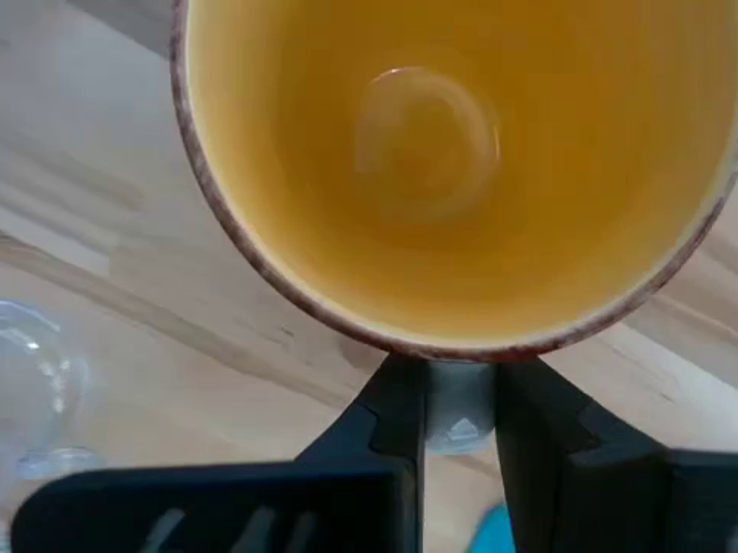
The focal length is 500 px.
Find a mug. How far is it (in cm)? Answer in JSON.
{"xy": [468, 154], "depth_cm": 16.4}
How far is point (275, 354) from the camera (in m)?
0.212
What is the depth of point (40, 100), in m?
0.179
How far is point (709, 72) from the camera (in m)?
0.075
